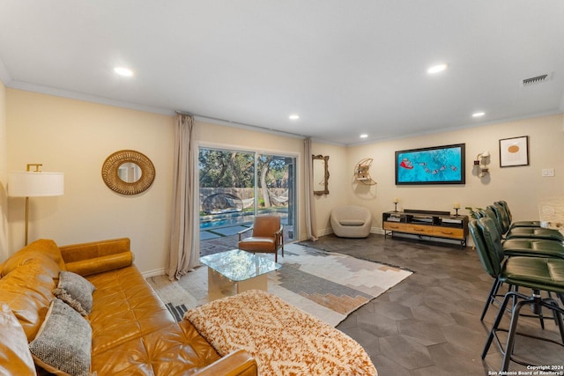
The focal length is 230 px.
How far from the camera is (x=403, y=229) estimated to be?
5.34m

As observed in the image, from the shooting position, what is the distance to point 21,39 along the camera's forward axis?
187 centimetres

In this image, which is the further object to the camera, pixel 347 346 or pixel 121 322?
pixel 121 322

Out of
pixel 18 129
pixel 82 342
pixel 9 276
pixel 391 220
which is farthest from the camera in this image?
pixel 391 220

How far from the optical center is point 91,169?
9.83ft

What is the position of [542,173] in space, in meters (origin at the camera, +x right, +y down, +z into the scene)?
(4.52, -0.26, 4.01)

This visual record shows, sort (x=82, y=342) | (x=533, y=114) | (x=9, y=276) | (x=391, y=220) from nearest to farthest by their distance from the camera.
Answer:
1. (x=82, y=342)
2. (x=9, y=276)
3. (x=533, y=114)
4. (x=391, y=220)

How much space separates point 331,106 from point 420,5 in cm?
204

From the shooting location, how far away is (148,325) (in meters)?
1.55

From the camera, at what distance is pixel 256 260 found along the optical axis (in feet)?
9.43

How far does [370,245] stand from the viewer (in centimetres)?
505

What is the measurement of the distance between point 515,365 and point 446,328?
1.62ft

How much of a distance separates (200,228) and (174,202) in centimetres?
80

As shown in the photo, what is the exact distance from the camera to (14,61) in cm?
217

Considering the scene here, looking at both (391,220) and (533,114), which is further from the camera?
(391,220)

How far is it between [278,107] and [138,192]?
2409 mm

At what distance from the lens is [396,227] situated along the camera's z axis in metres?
5.43

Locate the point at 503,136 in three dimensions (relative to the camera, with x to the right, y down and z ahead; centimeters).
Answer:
(422, -97, 440)

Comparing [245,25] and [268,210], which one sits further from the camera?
[268,210]

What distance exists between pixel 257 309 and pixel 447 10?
8.06 feet

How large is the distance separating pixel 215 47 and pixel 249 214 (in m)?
3.28

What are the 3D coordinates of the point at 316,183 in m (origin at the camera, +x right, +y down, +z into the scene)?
(0.91, -0.11, 6.01)

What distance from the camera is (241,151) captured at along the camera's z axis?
457 centimetres
